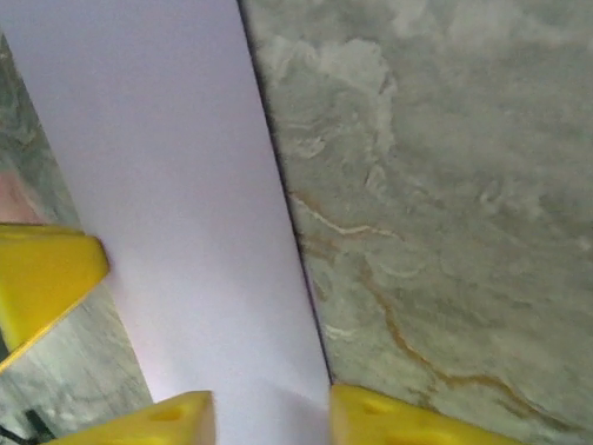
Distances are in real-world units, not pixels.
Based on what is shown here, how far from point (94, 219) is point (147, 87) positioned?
0.071 meters

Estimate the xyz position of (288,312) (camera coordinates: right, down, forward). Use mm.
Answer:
(-2, 19, 99)

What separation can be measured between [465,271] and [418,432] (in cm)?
2.7

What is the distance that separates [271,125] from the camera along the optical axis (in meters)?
0.086

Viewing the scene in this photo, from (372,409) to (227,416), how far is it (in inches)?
2.67

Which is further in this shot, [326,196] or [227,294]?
[227,294]

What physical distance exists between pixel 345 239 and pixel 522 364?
33 mm

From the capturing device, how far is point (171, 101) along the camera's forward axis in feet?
0.347

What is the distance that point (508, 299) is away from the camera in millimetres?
63

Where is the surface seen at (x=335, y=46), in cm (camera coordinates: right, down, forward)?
(0.6, -2.7, 7.1)

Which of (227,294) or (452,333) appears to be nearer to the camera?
(452,333)

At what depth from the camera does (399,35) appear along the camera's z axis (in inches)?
2.50

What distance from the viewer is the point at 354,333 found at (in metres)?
0.086

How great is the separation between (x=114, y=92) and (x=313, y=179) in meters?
0.072

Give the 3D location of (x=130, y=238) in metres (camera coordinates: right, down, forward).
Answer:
(-0.054, 0.005, 0.145)

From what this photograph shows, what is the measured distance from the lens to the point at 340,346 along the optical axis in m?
0.090

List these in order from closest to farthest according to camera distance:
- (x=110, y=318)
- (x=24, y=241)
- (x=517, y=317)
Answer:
(x=517, y=317), (x=24, y=241), (x=110, y=318)

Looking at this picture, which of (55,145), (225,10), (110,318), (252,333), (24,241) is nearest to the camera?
(225,10)

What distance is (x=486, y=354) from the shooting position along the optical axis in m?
0.068

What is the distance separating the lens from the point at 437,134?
2.51 inches

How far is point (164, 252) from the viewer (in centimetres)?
13.1

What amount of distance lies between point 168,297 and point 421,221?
0.093 meters

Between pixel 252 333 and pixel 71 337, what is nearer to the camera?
pixel 252 333
